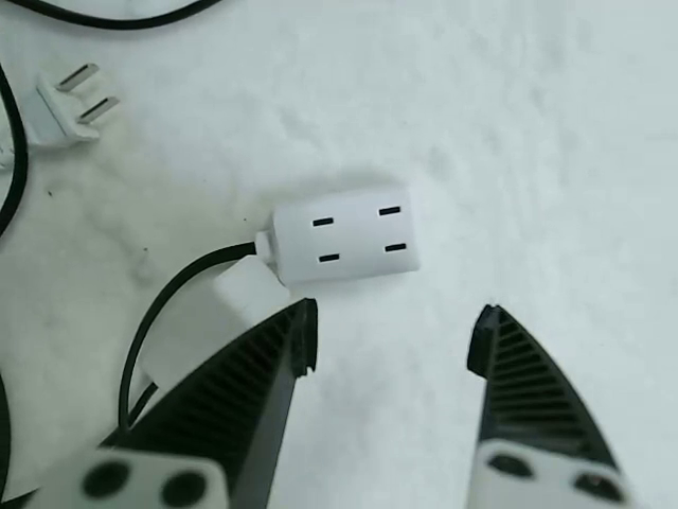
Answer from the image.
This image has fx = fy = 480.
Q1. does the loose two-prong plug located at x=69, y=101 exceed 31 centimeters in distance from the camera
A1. No.

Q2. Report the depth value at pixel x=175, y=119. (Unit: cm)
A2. 17 centimeters.

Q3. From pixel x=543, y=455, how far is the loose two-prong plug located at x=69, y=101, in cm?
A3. 17 centimeters.

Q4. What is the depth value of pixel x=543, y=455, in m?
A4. 0.08 meters.

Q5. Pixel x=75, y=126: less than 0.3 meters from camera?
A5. Yes.

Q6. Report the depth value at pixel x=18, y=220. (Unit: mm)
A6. 177 millimeters.

